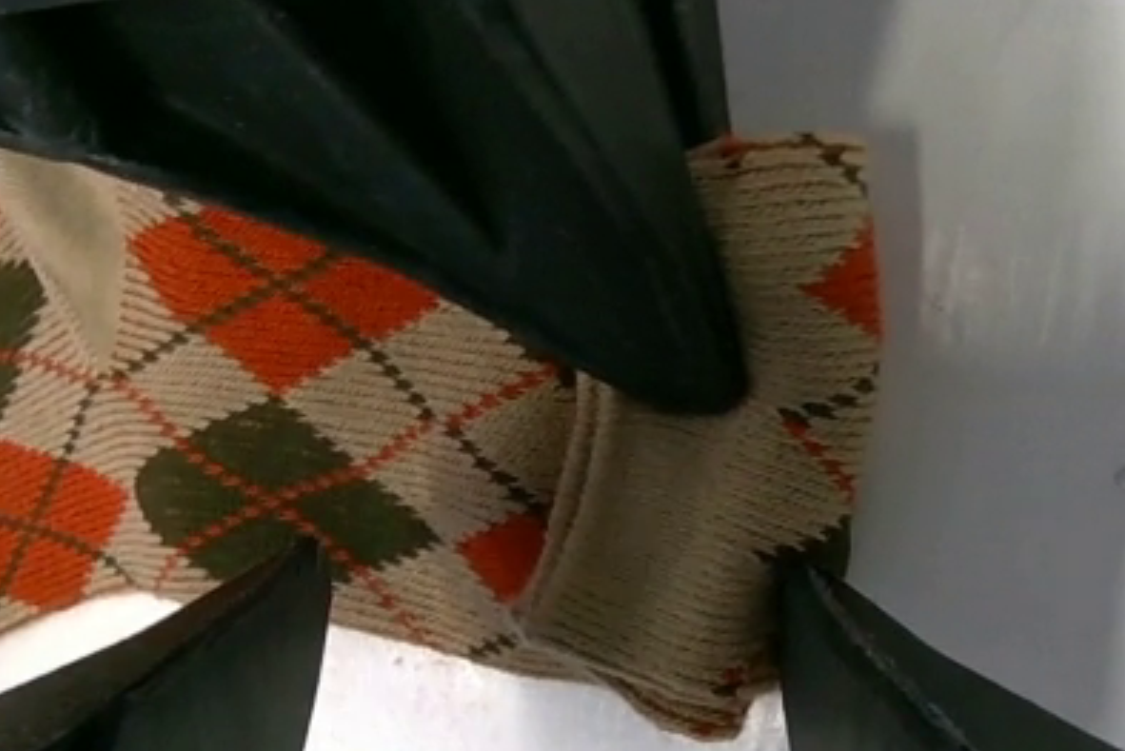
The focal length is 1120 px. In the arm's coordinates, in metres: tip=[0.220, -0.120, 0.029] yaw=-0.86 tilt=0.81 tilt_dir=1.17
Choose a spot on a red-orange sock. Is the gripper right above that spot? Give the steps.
Red-orange sock: pixel (115, 384)
Where the gripper would land: (571, 568)
Gap right in the picture ≈ -0.089 m
Gap up in the picture ≈ 0.020 m
Picture right, in the arm's axes = (cos(yaw), sin(yaw)) = (cos(-0.86), sin(-0.86)) = (0.652, -0.758)
Picture up, in the arm's axes = (-sin(yaw), cos(yaw)) = (0.758, 0.652)
Move = gap right × picture right + gap up × picture up = -0.089 × (0.652, -0.758) + 0.020 × (0.758, 0.652) = (-0.043, 0.081) m
New position = tip + move = (0.220, -0.120) + (-0.043, 0.081) = (0.177, -0.039) m
Distance to move = √((-0.043)² + 0.081²) = 0.092 m
Lined up (within 0.02 m)? 0.092 ≥ 0.02, so no
